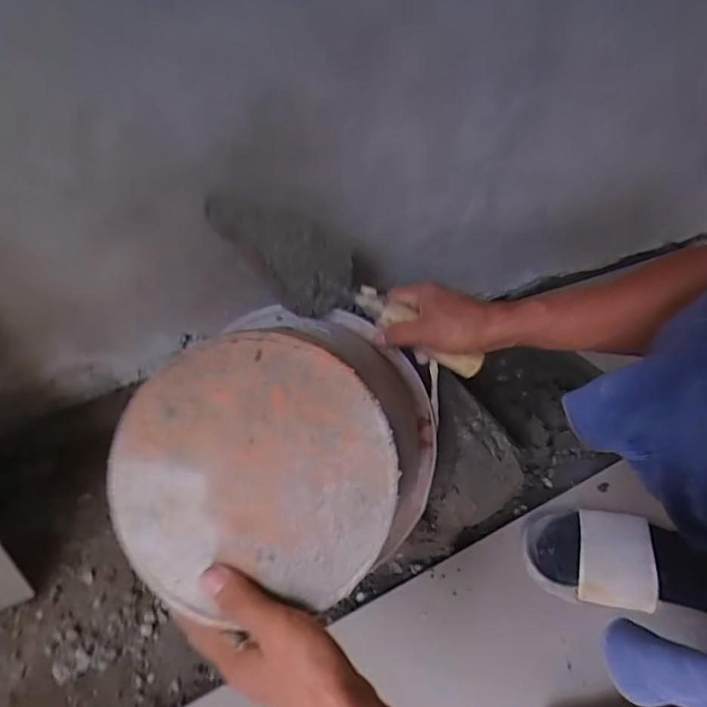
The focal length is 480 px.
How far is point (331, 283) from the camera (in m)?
0.450
